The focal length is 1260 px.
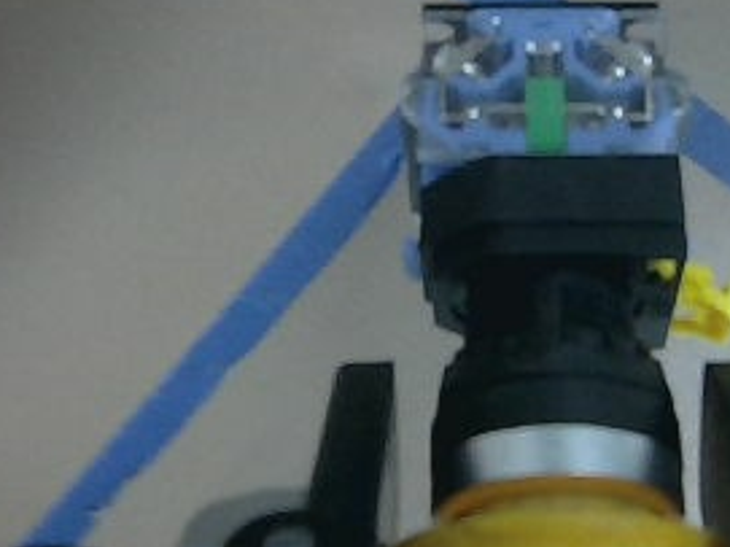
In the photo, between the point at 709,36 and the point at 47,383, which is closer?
the point at 709,36

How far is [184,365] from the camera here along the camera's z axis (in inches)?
9.64

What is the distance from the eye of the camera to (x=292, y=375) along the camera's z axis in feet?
0.814

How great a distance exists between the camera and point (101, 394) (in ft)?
0.811

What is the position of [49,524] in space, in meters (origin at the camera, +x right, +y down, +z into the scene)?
(-0.062, 0.049, 0.263)

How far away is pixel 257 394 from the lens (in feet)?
0.820

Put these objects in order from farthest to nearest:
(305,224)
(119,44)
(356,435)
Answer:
(305,224) → (119,44) → (356,435)

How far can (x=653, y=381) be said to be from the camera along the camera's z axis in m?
0.139

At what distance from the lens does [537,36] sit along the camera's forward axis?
16.0 cm

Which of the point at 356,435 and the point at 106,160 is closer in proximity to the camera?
the point at 356,435

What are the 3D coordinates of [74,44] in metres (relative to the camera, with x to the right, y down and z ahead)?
(-0.048, -0.038, 0.208)

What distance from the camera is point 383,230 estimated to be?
0.232 m

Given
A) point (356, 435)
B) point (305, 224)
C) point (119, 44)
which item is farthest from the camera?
point (305, 224)

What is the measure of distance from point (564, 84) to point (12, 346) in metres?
0.127

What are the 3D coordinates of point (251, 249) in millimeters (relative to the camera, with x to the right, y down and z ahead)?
(-20, -5, 232)

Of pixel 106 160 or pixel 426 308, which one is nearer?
pixel 106 160

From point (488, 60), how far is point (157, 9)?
0.227 ft

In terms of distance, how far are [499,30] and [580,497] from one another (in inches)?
2.45

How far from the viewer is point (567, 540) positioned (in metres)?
0.126

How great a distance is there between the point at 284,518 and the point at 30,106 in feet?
0.379

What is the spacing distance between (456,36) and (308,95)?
58mm

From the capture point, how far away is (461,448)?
0.135 m
